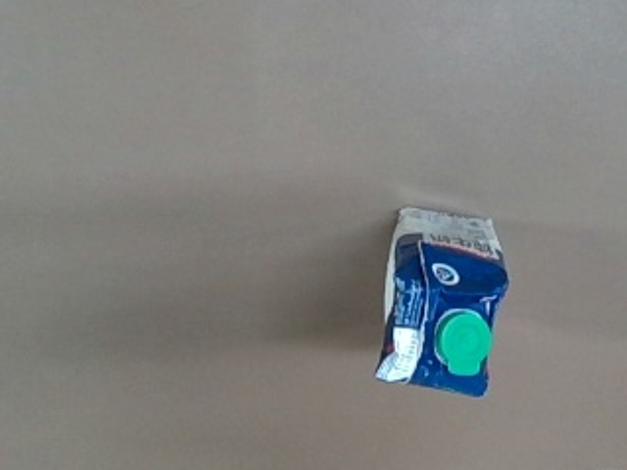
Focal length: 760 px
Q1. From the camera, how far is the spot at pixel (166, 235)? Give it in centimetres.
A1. 64.7 centimetres

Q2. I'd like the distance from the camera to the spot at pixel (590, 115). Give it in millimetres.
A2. 580 millimetres

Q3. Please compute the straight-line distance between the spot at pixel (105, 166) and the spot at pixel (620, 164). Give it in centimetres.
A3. 41.7 centimetres

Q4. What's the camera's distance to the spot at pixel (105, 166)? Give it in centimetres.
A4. 64.2 centimetres

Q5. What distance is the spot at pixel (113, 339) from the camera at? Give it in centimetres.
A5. 67.0 centimetres

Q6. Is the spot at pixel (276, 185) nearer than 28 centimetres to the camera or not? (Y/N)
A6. N

